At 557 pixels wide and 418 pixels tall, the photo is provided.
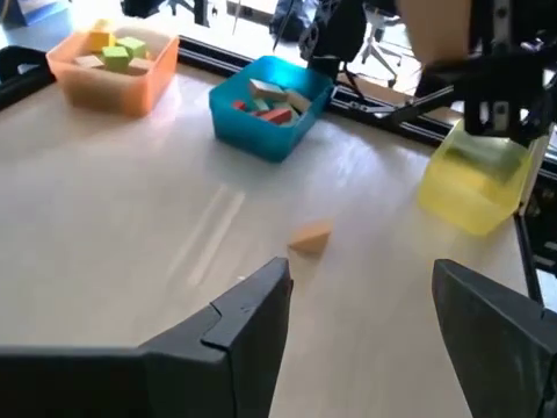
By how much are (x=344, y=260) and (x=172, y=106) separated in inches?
14.34

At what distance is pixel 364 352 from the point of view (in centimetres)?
35.7

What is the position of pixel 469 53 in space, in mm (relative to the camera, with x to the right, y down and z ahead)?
(132, -107, 247)

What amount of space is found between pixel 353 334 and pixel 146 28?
571 millimetres

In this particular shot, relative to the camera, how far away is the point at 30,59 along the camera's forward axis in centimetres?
58.6

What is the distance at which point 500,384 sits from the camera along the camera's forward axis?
2.63 inches

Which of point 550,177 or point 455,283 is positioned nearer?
point 455,283

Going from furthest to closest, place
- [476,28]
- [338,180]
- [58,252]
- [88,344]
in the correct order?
[338,180] → [58,252] → [88,344] → [476,28]

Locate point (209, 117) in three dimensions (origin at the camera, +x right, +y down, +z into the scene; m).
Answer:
(-0.104, -0.140, 0.594)

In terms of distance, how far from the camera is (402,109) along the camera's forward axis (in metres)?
0.632

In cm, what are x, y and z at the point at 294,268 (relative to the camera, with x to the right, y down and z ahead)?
(1.8, 6.6, 41.6)

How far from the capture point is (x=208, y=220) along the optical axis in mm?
448

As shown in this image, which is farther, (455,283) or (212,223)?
(212,223)

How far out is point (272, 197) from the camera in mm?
489

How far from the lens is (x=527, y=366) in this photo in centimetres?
5.8

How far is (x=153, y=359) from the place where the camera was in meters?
0.042

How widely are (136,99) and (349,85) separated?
37.2 centimetres

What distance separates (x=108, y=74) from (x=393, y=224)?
0.424m

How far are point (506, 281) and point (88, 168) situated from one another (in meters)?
0.536

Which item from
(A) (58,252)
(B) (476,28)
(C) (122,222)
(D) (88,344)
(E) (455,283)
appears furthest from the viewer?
(C) (122,222)

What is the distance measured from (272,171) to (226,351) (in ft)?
1.549

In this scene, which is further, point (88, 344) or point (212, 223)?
point (212, 223)

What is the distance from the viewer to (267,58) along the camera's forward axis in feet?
2.081
